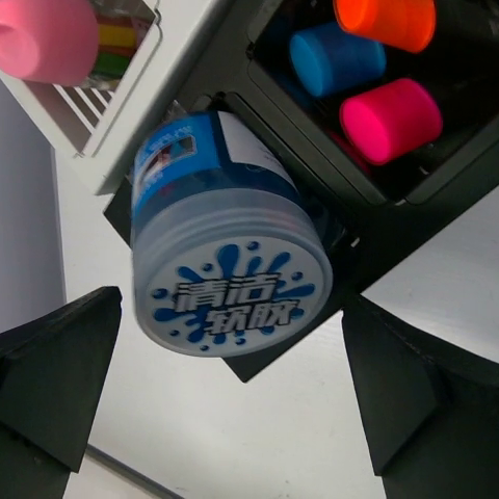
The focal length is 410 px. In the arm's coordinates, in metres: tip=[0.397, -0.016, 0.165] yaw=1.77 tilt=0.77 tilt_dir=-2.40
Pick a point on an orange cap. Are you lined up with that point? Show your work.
Orange cap: at (398, 23)
Spot straight below the gripper: (228, 298)
Gap right in the image: about 0.047 m
Gap up in the image: about 0.096 m
Image right, in the arm's axes = (cos(yaw), sin(yaw)) = (cos(1.77), sin(1.77)) = (-0.198, 0.980)
Image up, in the arm's axes = (-sin(yaw), cos(yaw)) = (-0.980, -0.198)
Move = gap right * image right + gap up * image up = 0.047 * (-0.198, 0.980) + 0.096 * (-0.980, -0.198) = (-0.103, 0.027) m
Target = tip + move = (0.397, -0.016) + (-0.103, 0.027) = (0.294, 0.011) m
Length of the move = sqrt((-0.103)^2 + 0.027^2) = 0.106 m
Lined up (within 0.02 m)? 0.106 >= 0.02, so no
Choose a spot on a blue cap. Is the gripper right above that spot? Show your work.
Blue cap: at (334, 61)
Spot straight below the gripper: (228, 298)
Gap right in the image: about 0.025 m
Gap up in the image: about 0.085 m
Image right, in the arm's axes = (cos(yaw), sin(yaw)) = (cos(1.77), sin(1.77)) = (-0.198, 0.980)
Image up, in the arm's axes = (-sin(yaw), cos(yaw)) = (-0.980, -0.198)
Move = gap right * image right + gap up * image up = 0.025 * (-0.198, 0.980) + 0.085 * (-0.980, -0.198) = (-0.088, 0.008) m
Target = tip + move = (0.397, -0.016) + (-0.088, 0.008) = (0.309, -0.008) m
Length of the move = sqrt((-0.088)^2 + 0.008^2) = 0.088 m
Lined up (within 0.02 m)? 0.088 >= 0.02, so no
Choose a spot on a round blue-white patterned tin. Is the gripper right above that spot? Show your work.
Round blue-white patterned tin: at (232, 267)
Spot straight below the gripper: (228, 298)
Gap right in the image: about 0.014 m
Gap up in the image: about 0.020 m
Image right, in the arm's axes = (cos(yaw), sin(yaw)) = (cos(1.77), sin(1.77)) = (-0.198, 0.980)
Image up, in the arm's axes = (-sin(yaw), cos(yaw)) = (-0.980, -0.198)
Move = gap right * image right + gap up * image up = 0.014 * (-0.198, 0.980) + 0.020 * (-0.980, -0.198) = (-0.022, 0.010) m
Target = tip + move = (0.397, -0.016) + (-0.022, 0.010) = (0.375, -0.006) m
Length of the move = sqrt((-0.022)^2 + 0.010^2) = 0.024 m
Lined up (within 0.02 m)? 0.024 >= 0.02, so no
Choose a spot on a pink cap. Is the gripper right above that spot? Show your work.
Pink cap: at (394, 119)
Spot straight below the gripper: (228, 298)
Gap right in the image: about 0.049 m
Gap up in the image: about 0.064 m
Image right, in the arm's axes = (cos(yaw), sin(yaw)) = (cos(1.77), sin(1.77)) = (-0.198, 0.980)
Image up, in the arm's axes = (-sin(yaw), cos(yaw)) = (-0.980, -0.198)
Move = gap right * image right + gap up * image up = 0.049 * (-0.198, 0.980) + 0.064 * (-0.980, -0.198) = (-0.072, 0.035) m
Target = tip + move = (0.397, -0.016) + (-0.072, 0.035) = (0.325, 0.019) m
Length of the move = sqrt((-0.072)^2 + 0.035^2) = 0.080 m
Lined up (within 0.02 m)? 0.080 >= 0.02, so no
